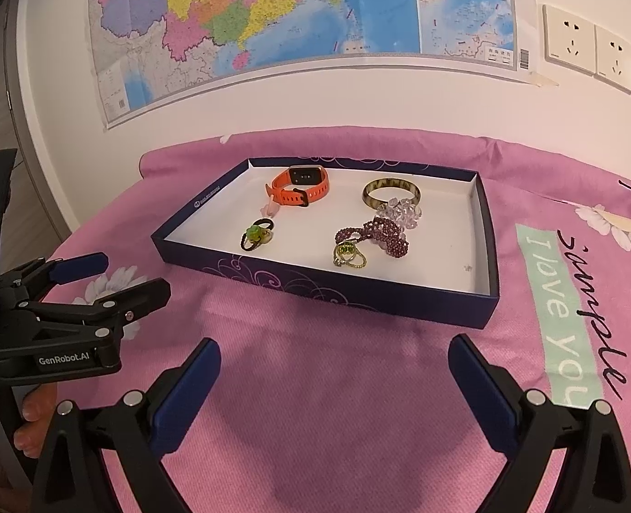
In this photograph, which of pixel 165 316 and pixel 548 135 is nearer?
pixel 165 316

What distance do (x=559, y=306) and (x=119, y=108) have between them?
88.2 cm

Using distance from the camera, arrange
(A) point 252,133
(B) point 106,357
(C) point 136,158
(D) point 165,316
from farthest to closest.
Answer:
(C) point 136,158, (A) point 252,133, (D) point 165,316, (B) point 106,357

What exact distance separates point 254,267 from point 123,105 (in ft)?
2.154

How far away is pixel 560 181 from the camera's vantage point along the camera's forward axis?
10.90 inches

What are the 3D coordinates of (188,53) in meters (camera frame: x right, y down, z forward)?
(-0.241, -0.374, 0.377)

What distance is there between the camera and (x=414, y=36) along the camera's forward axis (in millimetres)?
268

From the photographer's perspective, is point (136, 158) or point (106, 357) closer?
point (106, 357)

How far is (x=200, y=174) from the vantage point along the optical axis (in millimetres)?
462

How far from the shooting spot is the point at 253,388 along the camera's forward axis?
152mm

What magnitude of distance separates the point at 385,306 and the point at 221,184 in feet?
0.850

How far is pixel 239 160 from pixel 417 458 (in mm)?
482

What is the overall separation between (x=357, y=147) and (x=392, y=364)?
322mm

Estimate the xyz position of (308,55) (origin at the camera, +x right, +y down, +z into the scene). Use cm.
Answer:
(-1.5, -29.5, 33.5)

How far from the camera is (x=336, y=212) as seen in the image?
28.0 cm

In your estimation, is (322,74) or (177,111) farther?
(177,111)

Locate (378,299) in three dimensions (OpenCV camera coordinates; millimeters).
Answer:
(40, 27, 172)

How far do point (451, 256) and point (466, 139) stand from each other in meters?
0.220

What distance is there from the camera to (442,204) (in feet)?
0.884

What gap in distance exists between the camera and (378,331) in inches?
6.71

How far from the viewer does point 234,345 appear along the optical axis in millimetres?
178

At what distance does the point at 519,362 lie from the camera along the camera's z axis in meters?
0.129

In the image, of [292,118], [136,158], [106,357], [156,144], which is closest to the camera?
[106,357]
